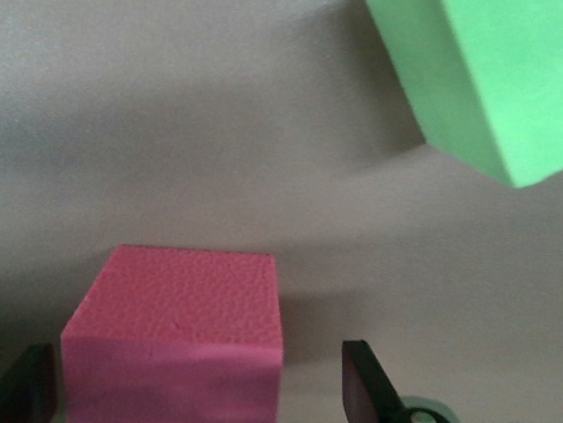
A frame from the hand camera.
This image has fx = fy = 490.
Query: Which of the two gets the larger horizontal pixel coordinate, the green block at (505, 23) or the pink block at (172, 342)?
Result: The green block.
Query: Which way, right or left in the camera's view, would the pink block at (172, 342) move if kicked on the side turned toward the green block at (505, 23)?
Result: Left.
